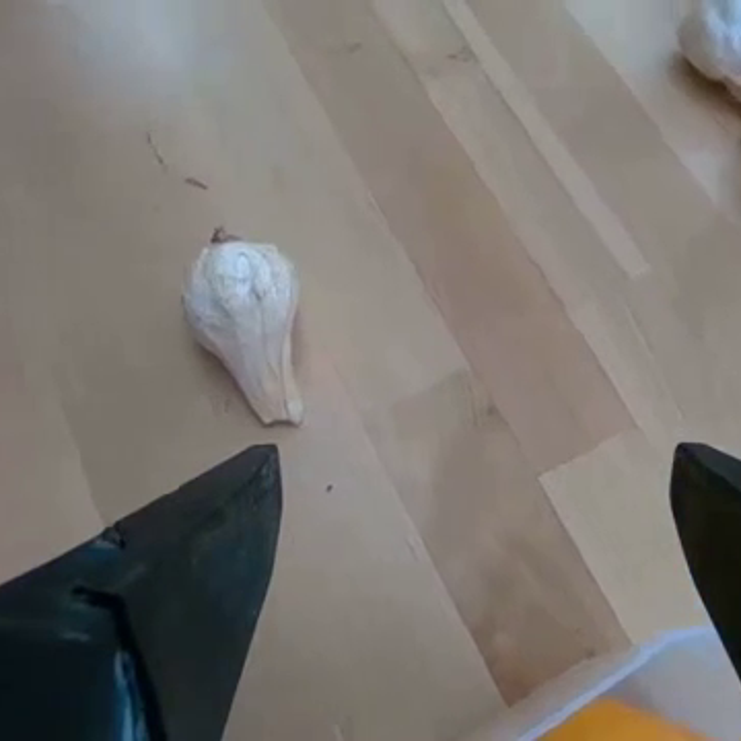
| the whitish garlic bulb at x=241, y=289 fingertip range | 14 centimetres |
